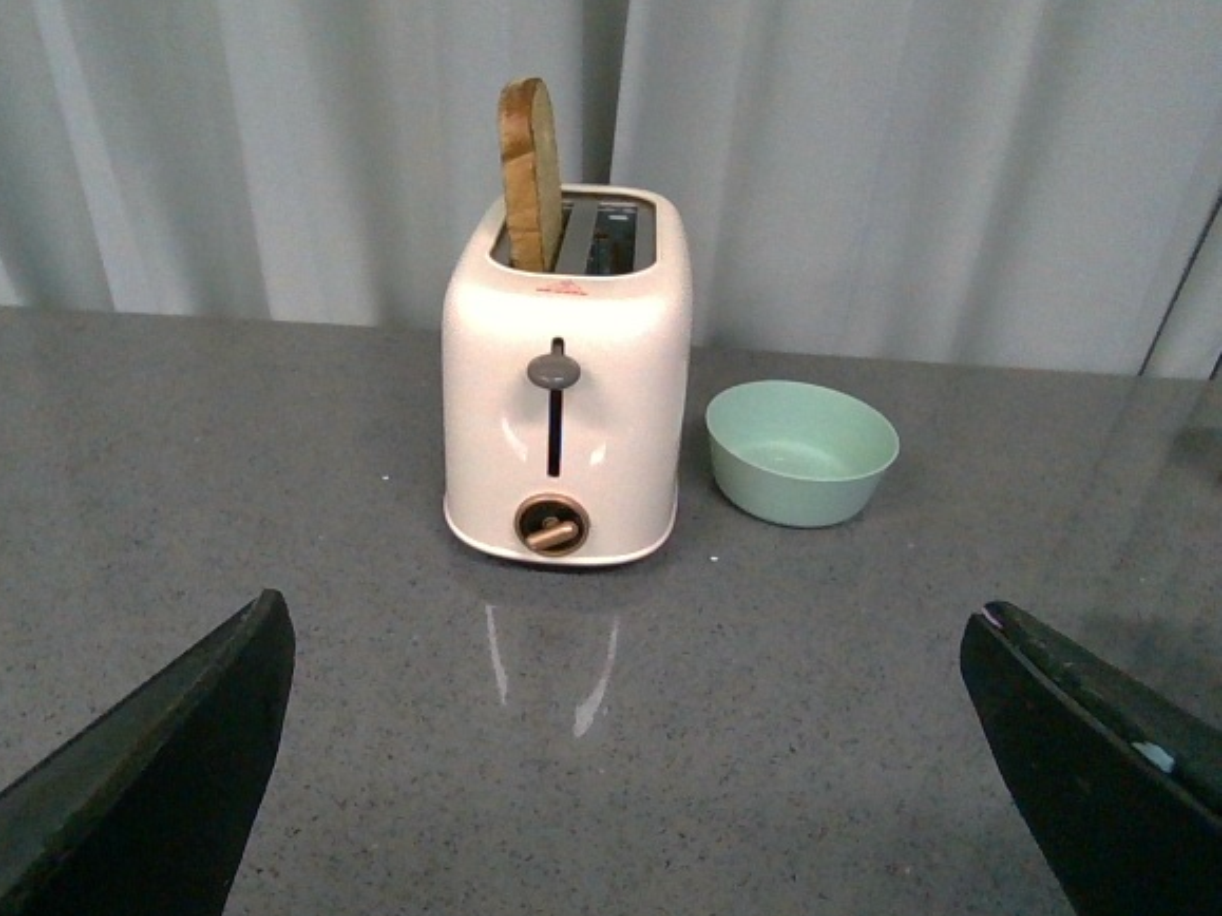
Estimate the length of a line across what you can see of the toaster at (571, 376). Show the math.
True size ≈ 12.0 cm
Edges: (444, 376), (684, 376)
Size in the image = 684 - 444 = 240 px
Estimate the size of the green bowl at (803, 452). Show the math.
True size ≈ 11.5 cm
Edges: (712, 453), (895, 453)
Size in the image = 895 - 712 = 183 px
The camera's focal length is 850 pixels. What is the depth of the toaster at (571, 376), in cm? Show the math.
Depth = focal length × true size / size in the image = 850 × 12.0 / 240 = 42.5 cm
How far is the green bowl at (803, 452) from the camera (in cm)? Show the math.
Depth = focal length × true size / size in the image = 850 × 11.5 / 183 = 53.4 cm
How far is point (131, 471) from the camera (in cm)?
56.2
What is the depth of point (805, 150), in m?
0.646
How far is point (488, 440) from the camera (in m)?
0.428
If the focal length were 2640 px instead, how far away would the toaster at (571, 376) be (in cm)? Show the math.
Depth = focal length × true size / size in the image = 2640 × 12.0 / 240 = 132.0 cm
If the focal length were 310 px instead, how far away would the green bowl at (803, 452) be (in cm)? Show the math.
Depth = focal length × true size / size in the image = 310 × 11.5 / 183 = 19.5 cm
